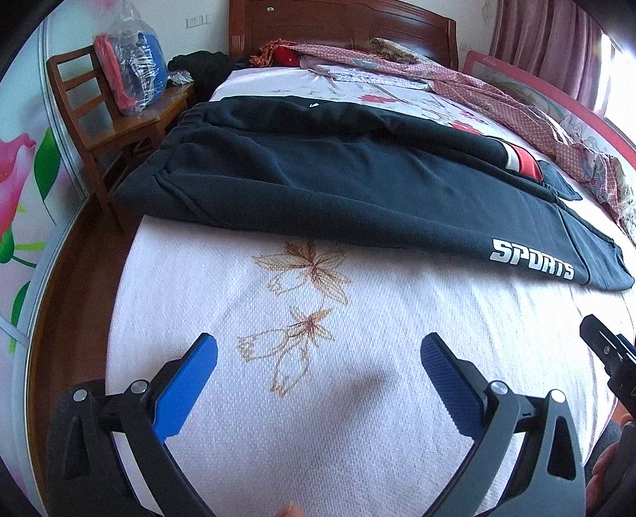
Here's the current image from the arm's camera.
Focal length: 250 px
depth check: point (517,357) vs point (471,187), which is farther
Point (471,187)
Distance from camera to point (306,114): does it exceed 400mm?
No
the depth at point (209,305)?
158mm
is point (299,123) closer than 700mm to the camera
Yes
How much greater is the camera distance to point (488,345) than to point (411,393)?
21mm
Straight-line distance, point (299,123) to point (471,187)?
257mm
